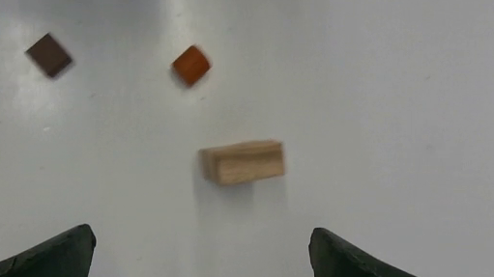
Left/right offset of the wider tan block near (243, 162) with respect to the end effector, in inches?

1.2 inches to the right

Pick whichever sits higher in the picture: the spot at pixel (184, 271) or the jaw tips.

the jaw tips

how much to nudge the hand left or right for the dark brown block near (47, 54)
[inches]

6.1 inches to the left

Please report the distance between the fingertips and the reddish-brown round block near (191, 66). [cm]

about 26.0 centimeters

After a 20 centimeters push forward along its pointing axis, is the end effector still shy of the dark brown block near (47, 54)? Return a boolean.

true

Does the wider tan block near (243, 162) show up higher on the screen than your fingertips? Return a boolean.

true

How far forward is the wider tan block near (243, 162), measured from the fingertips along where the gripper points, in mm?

about 144 millimeters

